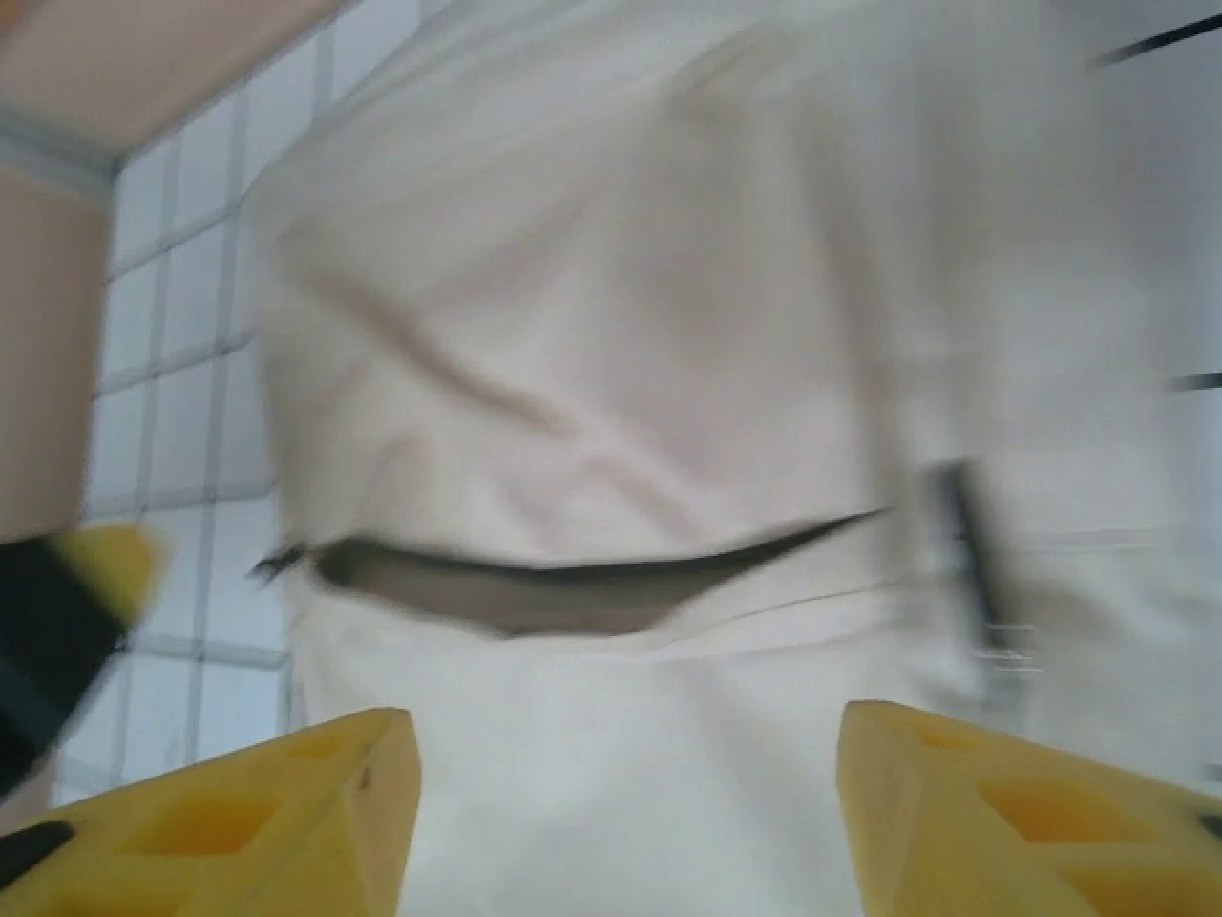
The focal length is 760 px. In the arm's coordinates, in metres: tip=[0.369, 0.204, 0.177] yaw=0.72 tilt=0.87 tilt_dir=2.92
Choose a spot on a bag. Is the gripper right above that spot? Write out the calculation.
Bag: at (631, 287)
Going straight down, the gripper lands at: (925, 673)
Gap right in the image ≈ -0.065 m
Gap up in the image ≈ 0.117 m
Image right, in the arm's axes = (cos(yaw), sin(yaw)) = (cos(0.72), sin(0.72)) = (0.752, 0.659)
Image up, in the arm's axes = (-sin(yaw), cos(yaw)) = (-0.659, 0.752)
Move = gap right × image right + gap up × image up = -0.065 × (0.752, 0.659) + 0.117 × (-0.659, 0.752) = (-0.126, 0.045) m
Goal = tip + move = (0.369, 0.204) + (-0.126, 0.045) = (0.243, 0.249) m
Distance to move = √((-0.126)² + 0.045²) = 0.134 m
Lined up (within 0.02 m)? 0.134 ≥ 0.02, so no
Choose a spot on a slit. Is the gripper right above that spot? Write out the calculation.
Slit: at (573, 583)
Going straight down, the gripper lands at: (925, 673)
Gap right in the image ≈ -0.100 m
Gap up in the image ≈ 0.028 m
Image right, in the arm's axes = (cos(yaw), sin(yaw)) = (cos(0.72), sin(0.72)) = (0.752, 0.659)
Image up, in the arm's axes = (-sin(yaw), cos(yaw)) = (-0.659, 0.752)
Move = gap right × image right + gap up × image up = -0.100 × (0.752, 0.659) + 0.028 × (-0.659, 0.752) = (-0.094, -0.045) m
Goal = tip + move = (0.369, 0.204) + (-0.094, -0.045) = (0.275, 0.159) m
Distance to move = √((-0.094)² + (-0.045)²) = 0.104 m
Lined up (within 0.02 m)? 0.104 ≥ 0.02, so no
